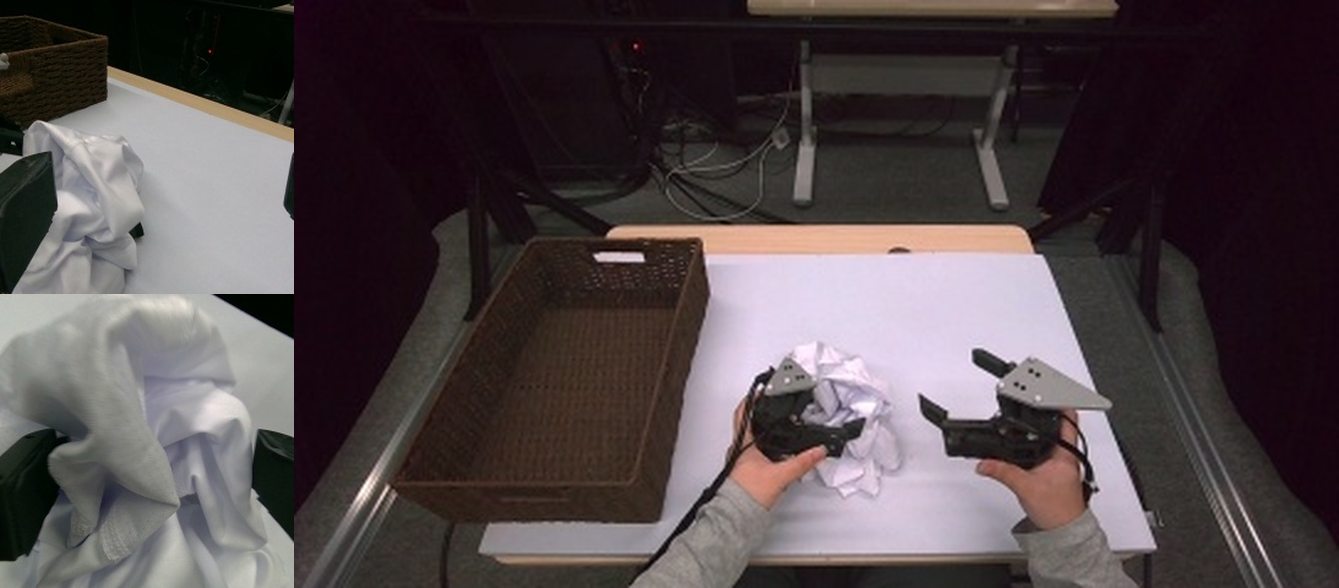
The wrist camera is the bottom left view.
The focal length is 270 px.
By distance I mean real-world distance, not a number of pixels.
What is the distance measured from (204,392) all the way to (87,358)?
0.049 metres

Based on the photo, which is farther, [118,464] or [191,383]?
[191,383]

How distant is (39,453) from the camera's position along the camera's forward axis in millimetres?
80

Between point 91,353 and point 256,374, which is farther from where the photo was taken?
point 256,374

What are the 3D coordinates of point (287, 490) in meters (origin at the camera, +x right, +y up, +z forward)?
(0.043, -0.015, 0.082)

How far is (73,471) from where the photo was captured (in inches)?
2.98

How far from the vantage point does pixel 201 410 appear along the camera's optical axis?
9.2cm

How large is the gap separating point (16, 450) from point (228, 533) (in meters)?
0.086

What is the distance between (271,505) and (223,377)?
5.0 centimetres

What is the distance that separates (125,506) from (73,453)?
2.4 centimetres

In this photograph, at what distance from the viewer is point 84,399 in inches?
2.51

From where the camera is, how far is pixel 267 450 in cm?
8.9

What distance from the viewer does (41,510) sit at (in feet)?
0.261

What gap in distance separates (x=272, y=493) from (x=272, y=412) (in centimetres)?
19.2

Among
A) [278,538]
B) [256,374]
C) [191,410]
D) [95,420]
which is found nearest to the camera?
[95,420]

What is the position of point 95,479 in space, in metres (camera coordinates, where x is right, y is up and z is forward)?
(-0.015, -0.012, 0.079)

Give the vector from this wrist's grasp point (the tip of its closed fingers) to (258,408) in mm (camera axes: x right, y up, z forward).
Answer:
(101, 38, 142)

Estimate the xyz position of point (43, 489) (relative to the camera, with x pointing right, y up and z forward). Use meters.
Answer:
(-0.032, -0.015, 0.080)

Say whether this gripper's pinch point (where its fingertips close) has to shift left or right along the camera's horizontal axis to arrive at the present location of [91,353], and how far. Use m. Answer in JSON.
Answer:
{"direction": "left", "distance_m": 0.019}

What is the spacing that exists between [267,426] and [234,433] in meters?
0.166

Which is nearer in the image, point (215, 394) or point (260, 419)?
point (215, 394)

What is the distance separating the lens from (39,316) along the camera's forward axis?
0.856 ft

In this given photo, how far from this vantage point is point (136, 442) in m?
0.068

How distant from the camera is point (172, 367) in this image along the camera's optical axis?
96 mm

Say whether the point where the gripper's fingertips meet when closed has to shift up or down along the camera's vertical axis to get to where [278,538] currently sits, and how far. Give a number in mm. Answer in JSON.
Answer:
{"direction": "down", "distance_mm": 55}

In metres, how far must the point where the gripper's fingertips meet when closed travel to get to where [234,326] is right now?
0.314

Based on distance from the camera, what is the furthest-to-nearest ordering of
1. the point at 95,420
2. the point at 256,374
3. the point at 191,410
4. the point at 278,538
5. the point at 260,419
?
the point at 256,374 → the point at 260,419 → the point at 278,538 → the point at 191,410 → the point at 95,420
